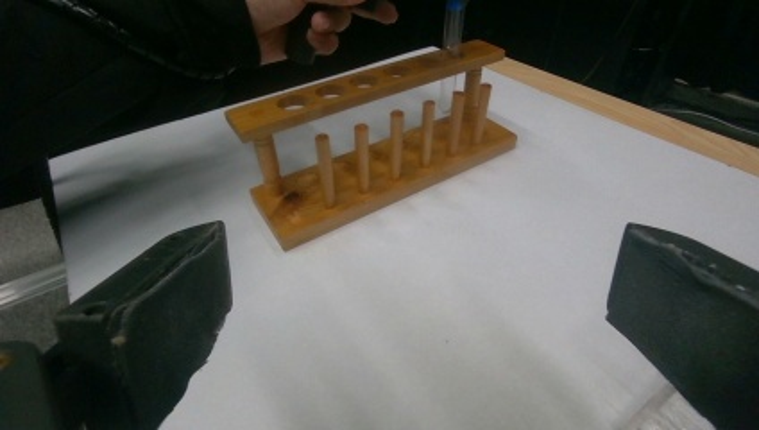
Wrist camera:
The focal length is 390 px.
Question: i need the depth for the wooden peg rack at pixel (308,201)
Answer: ~30 cm

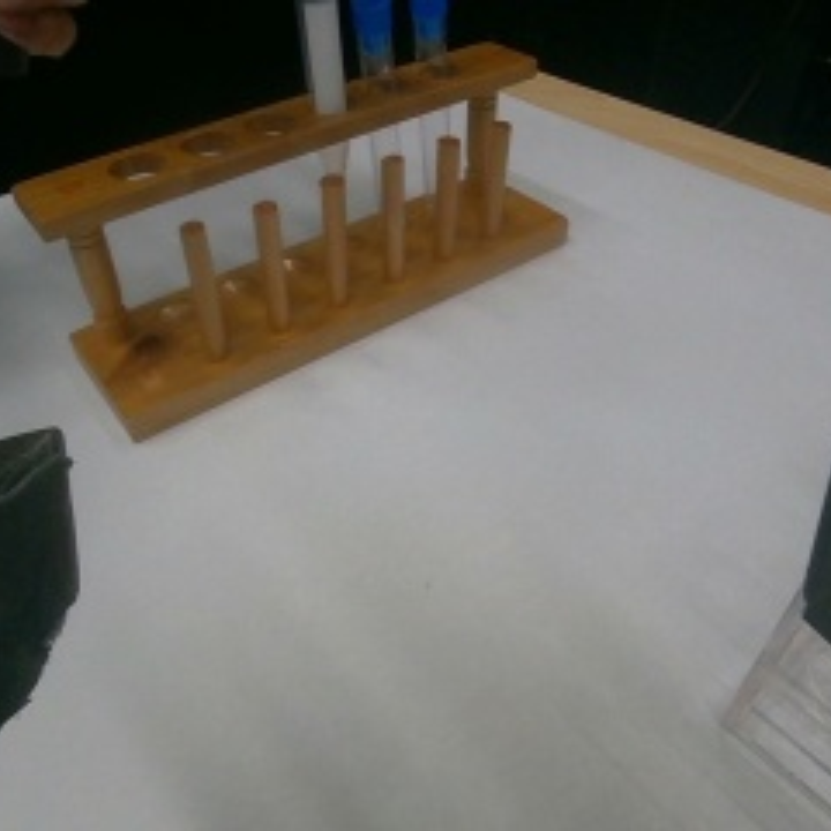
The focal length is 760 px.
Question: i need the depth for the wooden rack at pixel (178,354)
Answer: ~32 cm

